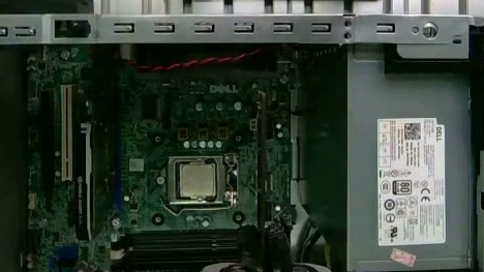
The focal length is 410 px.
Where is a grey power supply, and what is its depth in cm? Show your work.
Position in the image: (407, 159)
Endpoints: (386, 70), (393, 270)
Span in the image = √((393 − 386)² + (270 − 70)²) = 200 px
Real span ≈ 12.2 cm
Distance = focal length × real span / span in the image = 410 × 12.2 / 200 = 25.0 cm
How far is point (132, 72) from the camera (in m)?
0.381
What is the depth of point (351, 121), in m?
0.248
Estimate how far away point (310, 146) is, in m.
0.348
